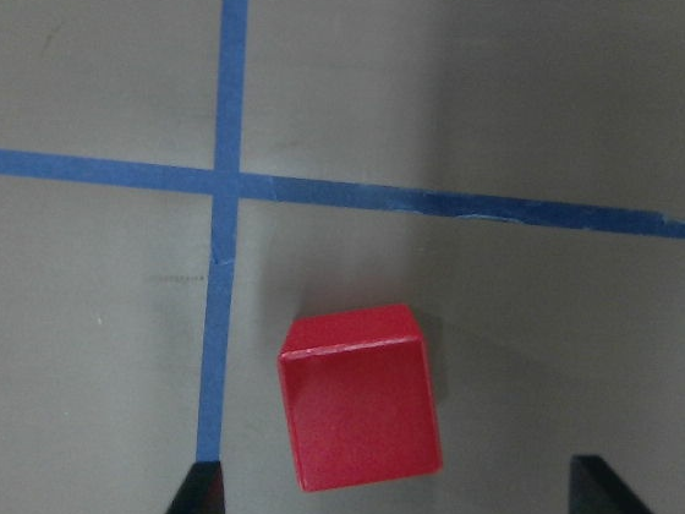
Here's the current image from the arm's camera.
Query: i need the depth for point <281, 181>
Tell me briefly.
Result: Depth: 22.1cm.
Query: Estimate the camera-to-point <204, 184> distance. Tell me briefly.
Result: Close to 22.2cm.
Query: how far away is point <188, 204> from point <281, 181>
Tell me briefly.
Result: Somewhere around 3.8cm.
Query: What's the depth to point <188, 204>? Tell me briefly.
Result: Roughly 22.3cm.
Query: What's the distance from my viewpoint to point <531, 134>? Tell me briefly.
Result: Estimated at 21.9cm.
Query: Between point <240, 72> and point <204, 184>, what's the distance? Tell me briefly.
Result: Estimated: 4.4cm.
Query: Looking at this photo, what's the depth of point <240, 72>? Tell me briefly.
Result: Close to 21.6cm.
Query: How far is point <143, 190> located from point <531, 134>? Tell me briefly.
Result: It comes to 15.2cm.
